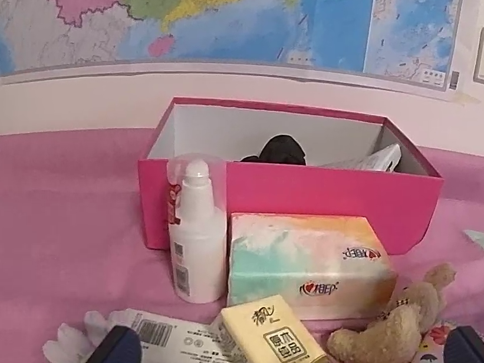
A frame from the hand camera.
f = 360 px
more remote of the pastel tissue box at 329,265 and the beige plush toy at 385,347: pastel tissue box
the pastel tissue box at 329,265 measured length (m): 0.121
